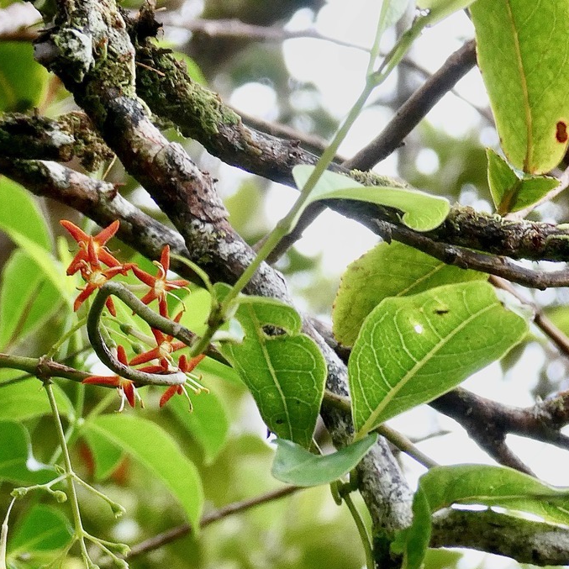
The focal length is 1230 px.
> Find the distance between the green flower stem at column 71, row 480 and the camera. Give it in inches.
I'd say 10.9 inches.
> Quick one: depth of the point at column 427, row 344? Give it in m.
I'd estimate 0.263 metres.
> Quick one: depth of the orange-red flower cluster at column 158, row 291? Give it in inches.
Somewhere near 10.1 inches.
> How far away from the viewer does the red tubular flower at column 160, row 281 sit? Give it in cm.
25.8 centimetres from the camera.
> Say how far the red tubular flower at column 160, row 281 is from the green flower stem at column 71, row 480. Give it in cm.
About 5.1 centimetres, straight-line.
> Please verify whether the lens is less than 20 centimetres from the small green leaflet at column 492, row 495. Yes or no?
No
